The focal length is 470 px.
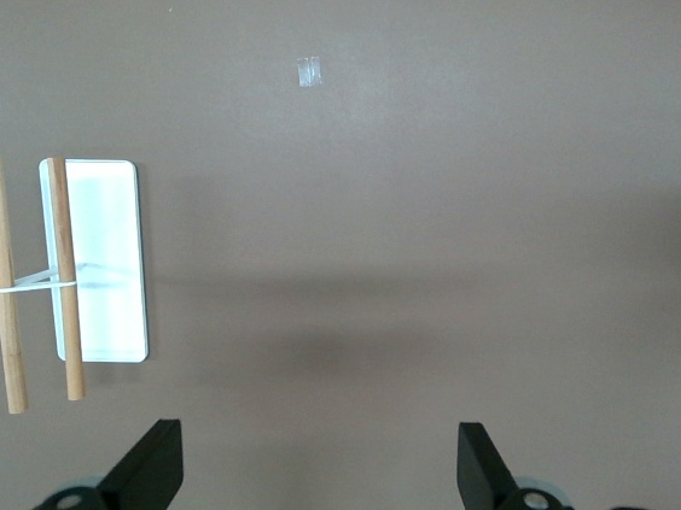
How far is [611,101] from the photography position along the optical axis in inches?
20.46

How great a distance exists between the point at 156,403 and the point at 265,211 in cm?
28.1

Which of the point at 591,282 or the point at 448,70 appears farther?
the point at 591,282

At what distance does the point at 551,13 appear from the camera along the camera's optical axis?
1.658 feet

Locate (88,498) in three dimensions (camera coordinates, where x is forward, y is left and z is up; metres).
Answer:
(0.107, 0.057, -0.055)

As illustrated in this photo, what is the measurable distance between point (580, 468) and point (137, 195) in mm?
649

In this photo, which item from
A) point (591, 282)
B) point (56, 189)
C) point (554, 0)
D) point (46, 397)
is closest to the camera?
point (56, 189)

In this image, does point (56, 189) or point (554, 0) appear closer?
point (56, 189)

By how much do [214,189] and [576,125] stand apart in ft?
1.39

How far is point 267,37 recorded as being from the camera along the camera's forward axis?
0.52 meters

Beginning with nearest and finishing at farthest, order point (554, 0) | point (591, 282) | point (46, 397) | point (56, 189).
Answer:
point (56, 189), point (554, 0), point (591, 282), point (46, 397)

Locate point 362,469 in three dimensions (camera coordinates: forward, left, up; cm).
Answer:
(60.1, -2.9, -27.7)

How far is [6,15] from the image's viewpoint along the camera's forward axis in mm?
517

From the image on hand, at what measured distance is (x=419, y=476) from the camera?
23.69 inches

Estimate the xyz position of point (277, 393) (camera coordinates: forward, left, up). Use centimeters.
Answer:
(58.5, 7.9, -17.3)

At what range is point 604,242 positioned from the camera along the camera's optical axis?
0.55m

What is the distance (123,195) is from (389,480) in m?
0.48

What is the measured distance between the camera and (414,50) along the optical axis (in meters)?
0.52

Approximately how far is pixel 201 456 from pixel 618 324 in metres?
0.55

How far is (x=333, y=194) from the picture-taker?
0.54 metres

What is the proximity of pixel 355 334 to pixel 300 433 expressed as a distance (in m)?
0.15

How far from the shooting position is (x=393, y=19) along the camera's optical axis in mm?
510

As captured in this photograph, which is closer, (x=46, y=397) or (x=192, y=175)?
(x=192, y=175)
